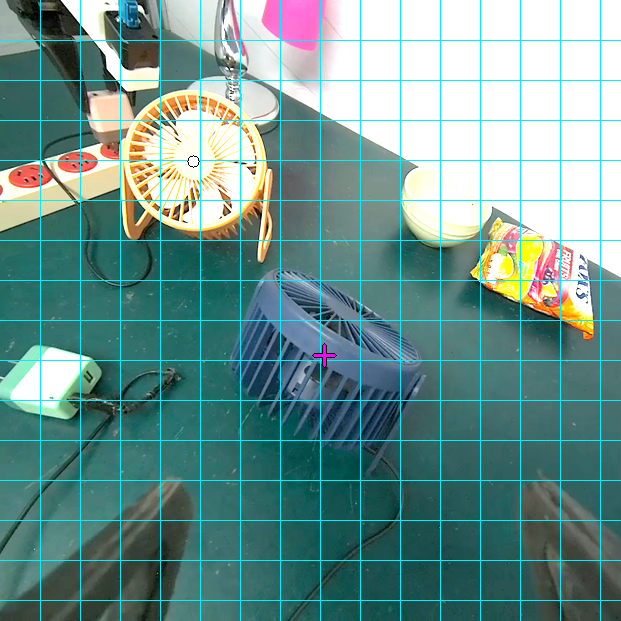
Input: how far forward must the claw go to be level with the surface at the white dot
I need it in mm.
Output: Approx. 312 millimetres.
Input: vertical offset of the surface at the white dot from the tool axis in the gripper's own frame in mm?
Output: Up 52 millimetres.
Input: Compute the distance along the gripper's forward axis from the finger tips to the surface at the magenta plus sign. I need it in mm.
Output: Approx. 110 millimetres.
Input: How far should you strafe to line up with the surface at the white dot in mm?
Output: Left 161 millimetres.
